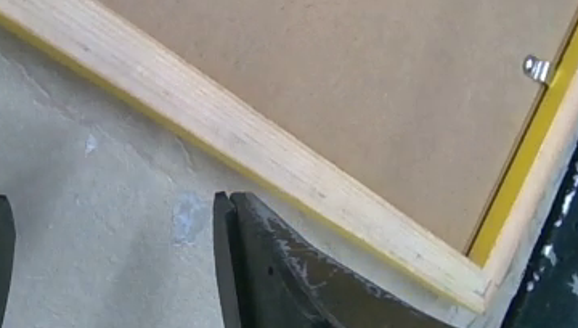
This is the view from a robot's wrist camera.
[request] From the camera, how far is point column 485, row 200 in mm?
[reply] I'd estimate 279 mm.
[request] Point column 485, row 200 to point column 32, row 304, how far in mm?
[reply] roughly 174 mm
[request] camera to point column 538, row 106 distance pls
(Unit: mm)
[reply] That's 288 mm.
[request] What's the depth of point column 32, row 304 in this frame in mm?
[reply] 176 mm.
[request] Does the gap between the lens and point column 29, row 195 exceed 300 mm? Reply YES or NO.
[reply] NO
